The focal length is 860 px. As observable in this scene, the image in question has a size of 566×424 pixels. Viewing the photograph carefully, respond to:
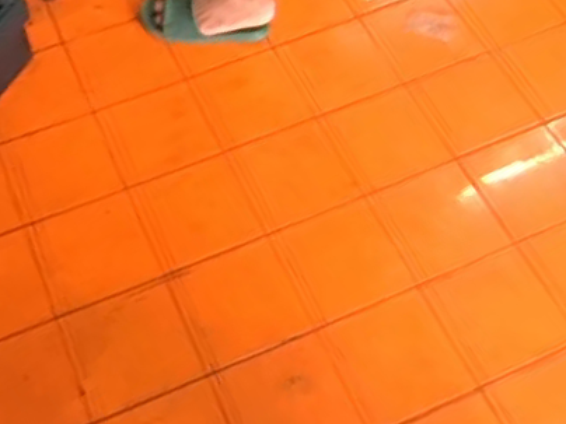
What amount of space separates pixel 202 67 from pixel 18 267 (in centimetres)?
55.3

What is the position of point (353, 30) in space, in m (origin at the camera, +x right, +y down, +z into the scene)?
(0.157, -0.415, 1.933)

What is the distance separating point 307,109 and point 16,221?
0.634 meters

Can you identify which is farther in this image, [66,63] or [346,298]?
[66,63]

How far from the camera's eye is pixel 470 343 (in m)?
1.477

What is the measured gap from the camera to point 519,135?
1736 mm

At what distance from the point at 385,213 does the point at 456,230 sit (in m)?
0.136

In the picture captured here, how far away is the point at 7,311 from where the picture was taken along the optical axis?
1470mm

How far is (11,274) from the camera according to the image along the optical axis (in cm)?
151.1

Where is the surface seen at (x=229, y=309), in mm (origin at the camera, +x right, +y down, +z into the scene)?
(-97, 169, 1499)

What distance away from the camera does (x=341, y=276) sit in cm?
152.6

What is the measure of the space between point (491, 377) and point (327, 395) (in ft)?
0.897

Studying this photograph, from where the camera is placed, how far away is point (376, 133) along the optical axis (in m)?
1.834

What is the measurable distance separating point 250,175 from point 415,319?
406mm

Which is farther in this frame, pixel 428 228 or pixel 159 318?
pixel 428 228

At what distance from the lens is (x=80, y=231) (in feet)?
5.141

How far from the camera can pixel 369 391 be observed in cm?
146.1

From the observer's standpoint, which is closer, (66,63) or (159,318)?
(159,318)

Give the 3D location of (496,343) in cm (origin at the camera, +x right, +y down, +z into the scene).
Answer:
(35.3, 21.8, 146.9)

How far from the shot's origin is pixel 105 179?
64.14 inches

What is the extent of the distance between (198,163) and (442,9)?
695 millimetres
